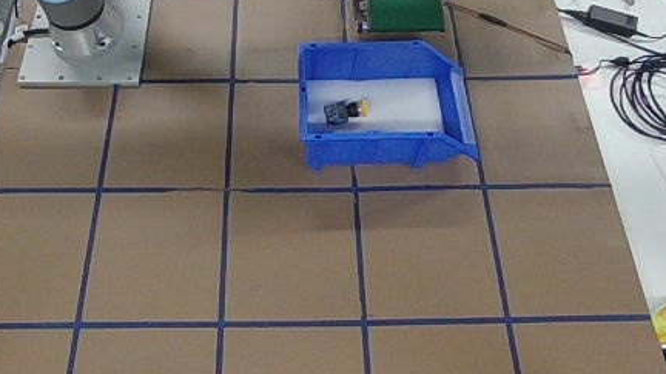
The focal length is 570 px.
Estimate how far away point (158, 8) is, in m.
1.275
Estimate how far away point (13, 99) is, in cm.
115.8
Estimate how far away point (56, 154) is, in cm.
109.6
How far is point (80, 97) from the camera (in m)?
1.162
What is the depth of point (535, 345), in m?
0.919
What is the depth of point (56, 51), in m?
1.190
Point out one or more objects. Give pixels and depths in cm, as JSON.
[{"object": "yellow mushroom push button", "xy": [336, 113], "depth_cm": 108.1}, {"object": "black power adapter", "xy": [600, 17], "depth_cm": 132.5}, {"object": "red black wire pair", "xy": [489, 19], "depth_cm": 125.1}]
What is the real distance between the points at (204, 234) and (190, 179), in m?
0.113
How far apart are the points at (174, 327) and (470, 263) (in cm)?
51.6
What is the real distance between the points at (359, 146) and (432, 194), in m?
0.168
